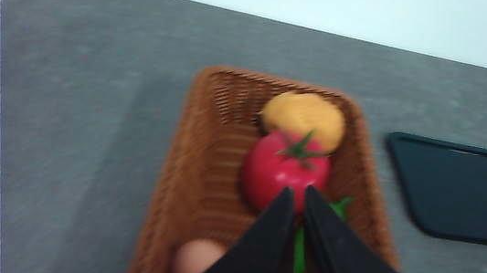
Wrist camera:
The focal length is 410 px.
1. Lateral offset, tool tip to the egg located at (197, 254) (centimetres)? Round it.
7 centimetres to the left
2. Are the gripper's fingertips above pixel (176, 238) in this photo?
Yes
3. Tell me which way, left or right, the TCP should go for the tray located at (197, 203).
Left
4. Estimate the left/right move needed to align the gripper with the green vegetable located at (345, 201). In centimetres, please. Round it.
4 centimetres to the right
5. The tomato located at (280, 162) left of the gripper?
Yes
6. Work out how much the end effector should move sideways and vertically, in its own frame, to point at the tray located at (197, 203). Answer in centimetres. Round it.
9 centimetres to the left, then 15 centimetres down
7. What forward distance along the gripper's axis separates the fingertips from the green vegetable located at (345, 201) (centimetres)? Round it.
23 centimetres
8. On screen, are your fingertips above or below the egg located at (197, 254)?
Above
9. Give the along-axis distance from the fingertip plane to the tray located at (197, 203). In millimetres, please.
216 millimetres
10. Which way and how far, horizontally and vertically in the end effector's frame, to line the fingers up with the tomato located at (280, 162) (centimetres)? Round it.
2 centimetres to the left, then 11 centimetres down
